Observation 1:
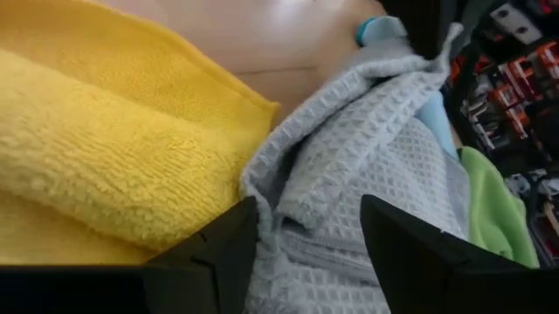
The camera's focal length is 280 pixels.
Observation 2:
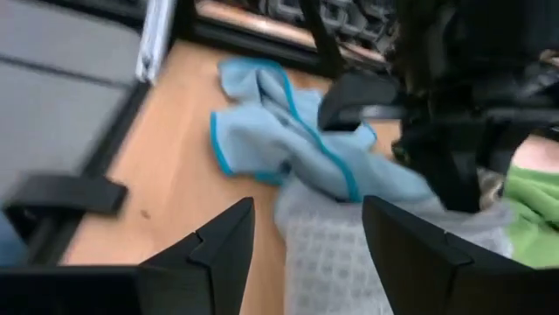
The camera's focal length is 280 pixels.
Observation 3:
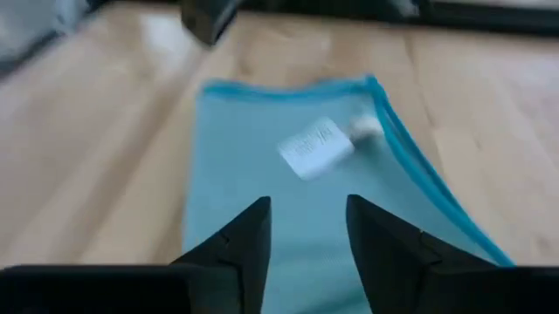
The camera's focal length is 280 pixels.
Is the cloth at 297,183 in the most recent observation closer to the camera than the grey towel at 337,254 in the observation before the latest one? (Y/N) N.
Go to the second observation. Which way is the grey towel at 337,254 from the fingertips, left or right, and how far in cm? right 2.5
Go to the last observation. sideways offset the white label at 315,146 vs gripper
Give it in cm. right 1.8
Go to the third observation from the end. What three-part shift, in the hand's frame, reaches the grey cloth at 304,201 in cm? left 0.1, up 0.3 and back 0.1
